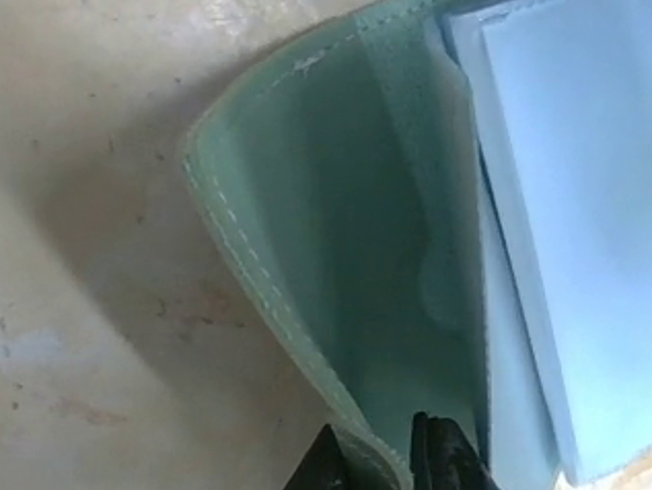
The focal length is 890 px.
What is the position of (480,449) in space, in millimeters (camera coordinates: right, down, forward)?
(28, 37, 156)

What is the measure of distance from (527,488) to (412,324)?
41 millimetres

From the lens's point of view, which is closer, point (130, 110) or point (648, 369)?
point (130, 110)

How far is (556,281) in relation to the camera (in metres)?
0.157

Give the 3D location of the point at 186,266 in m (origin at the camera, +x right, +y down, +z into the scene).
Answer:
(-0.022, 0.004, 0.147)

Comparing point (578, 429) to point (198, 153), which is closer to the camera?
point (198, 153)

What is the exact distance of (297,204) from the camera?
0.151 meters

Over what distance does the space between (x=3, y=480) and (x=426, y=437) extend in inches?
2.61

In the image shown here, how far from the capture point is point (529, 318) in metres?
0.160

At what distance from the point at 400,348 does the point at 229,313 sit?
3.2 cm

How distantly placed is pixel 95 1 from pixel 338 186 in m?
0.047

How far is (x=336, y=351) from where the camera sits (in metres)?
0.156

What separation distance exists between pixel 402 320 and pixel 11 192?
0.069 metres

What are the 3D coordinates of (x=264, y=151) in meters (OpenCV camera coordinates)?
(-0.010, -0.015, 0.148)

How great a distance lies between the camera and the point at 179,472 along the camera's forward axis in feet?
0.495

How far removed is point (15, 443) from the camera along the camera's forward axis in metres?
0.139

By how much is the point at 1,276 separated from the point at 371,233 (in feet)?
0.199

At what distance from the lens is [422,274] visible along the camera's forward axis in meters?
0.162

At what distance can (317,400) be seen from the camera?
0.160 m

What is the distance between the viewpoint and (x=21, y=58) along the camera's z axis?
0.133 m
